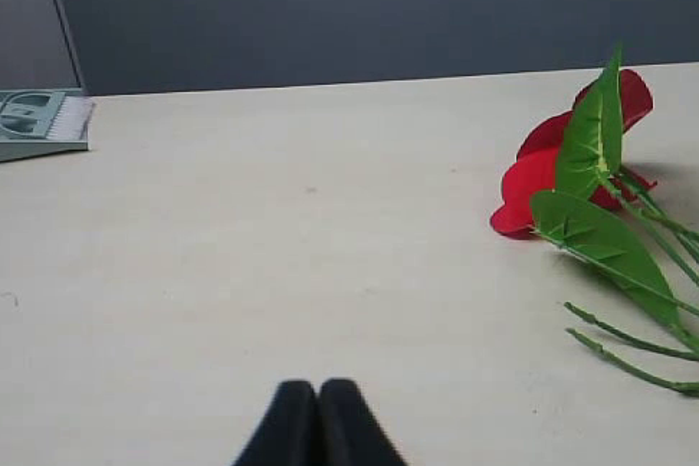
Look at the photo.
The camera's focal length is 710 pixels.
the green leaf seen at column 574, row 223 actual length (centimeters) = 8.7
estimated width of the green leaf seen at column 574, row 223 (centimeters) = 2.6
depth to the red flower seen at column 530, row 176 (centimeters) = 44.0
the green leaf seen at column 574, row 223 z distance from camera (centimeters) = 38.4
